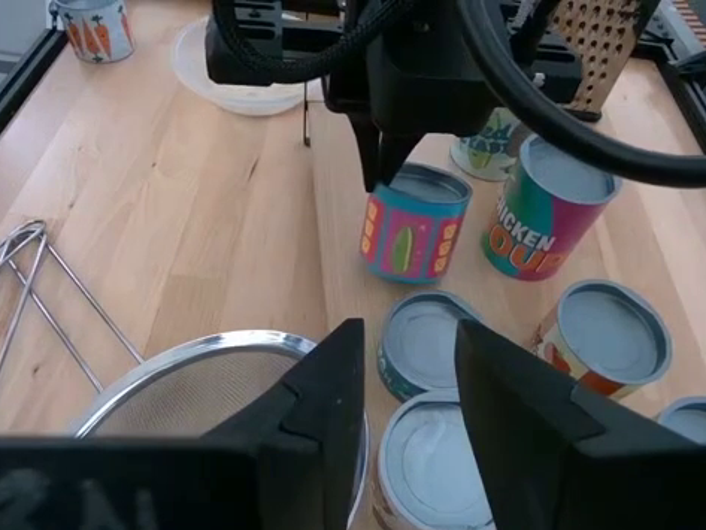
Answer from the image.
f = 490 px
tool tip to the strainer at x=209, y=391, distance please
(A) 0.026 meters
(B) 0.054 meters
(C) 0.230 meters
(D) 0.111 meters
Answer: C
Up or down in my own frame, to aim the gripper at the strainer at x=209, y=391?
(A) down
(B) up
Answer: A
